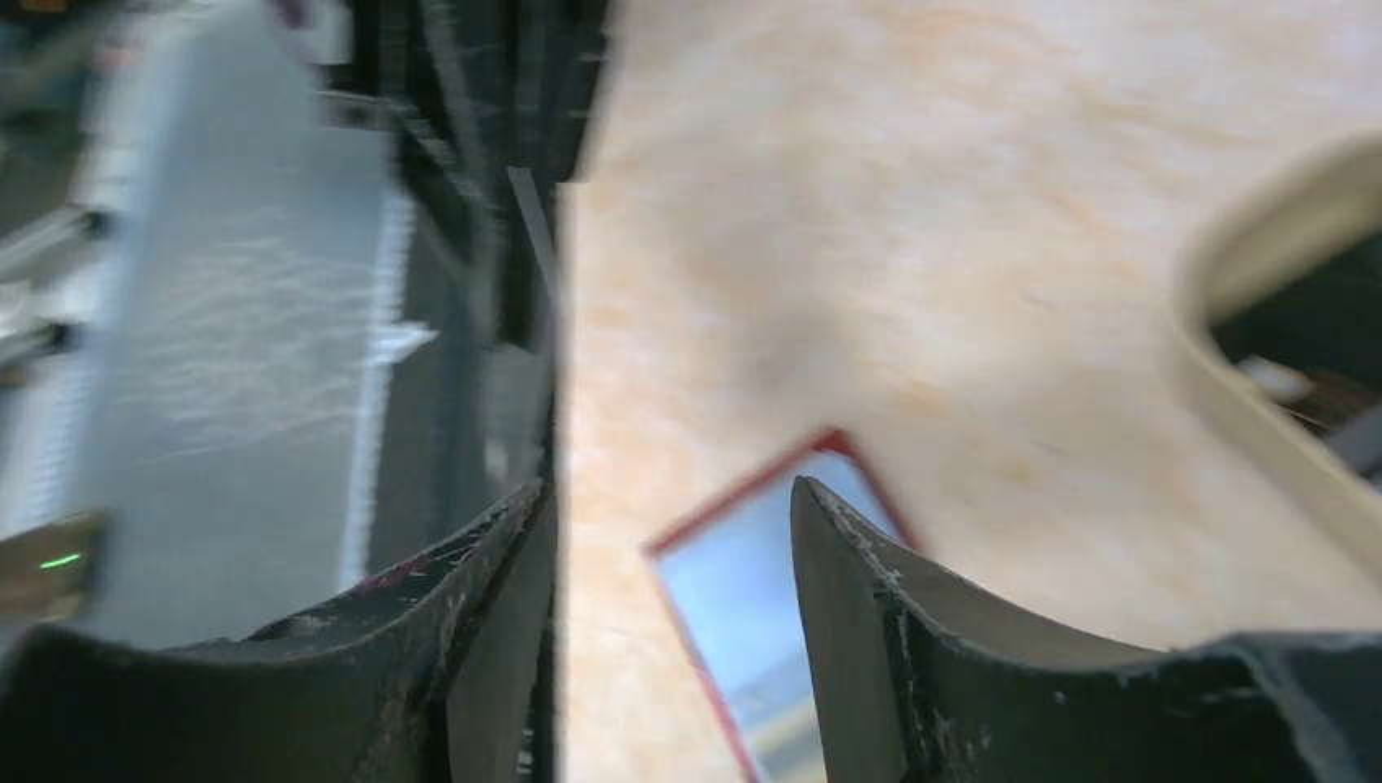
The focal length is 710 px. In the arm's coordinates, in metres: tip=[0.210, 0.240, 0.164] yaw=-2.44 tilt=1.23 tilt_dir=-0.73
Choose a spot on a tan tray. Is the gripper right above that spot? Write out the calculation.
Tan tray: at (1312, 212)
Where the gripper would land: (819, 565)
Error right in the picture ≈ 0.180 m
Error up in the picture ≈ 0.106 m
Picture right, in the arm's axes = (cos(yaw), sin(yaw)) = (cos(-2.44), sin(-2.44)) = (-0.764, -0.645)
Picture up, in the arm's axes = (-sin(yaw), cos(yaw)) = (0.645, -0.764)
Move = error right · picture right + error up · picture up = 0.180 · (-0.764, -0.645) + 0.106 · (0.645, -0.764) = (-0.069, -0.197) m
New position = tip + move = (0.210, 0.240) + (-0.069, -0.197) = (0.141, 0.043) m
Distance to move = √((-0.069)² + (-0.197)²) = 0.209 m
Lined up (within 0.02 m)? 0.209 ≥ 0.02, so no
